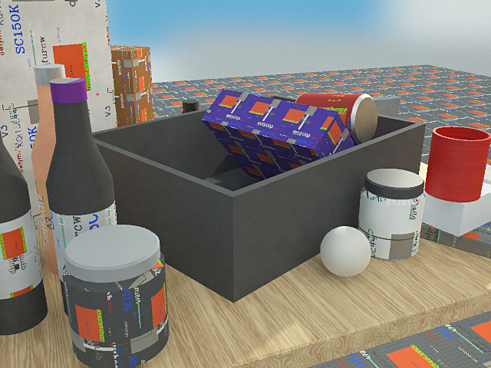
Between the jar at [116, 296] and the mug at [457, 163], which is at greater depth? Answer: mug
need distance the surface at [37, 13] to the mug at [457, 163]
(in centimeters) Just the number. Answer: 53.6
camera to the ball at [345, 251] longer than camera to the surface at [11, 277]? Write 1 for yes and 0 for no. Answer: 1
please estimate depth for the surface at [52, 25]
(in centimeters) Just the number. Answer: 63.5
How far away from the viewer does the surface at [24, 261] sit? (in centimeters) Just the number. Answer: 46.8
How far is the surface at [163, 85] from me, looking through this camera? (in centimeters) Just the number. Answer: 497.5
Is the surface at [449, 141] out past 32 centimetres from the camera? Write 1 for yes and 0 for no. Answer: 1
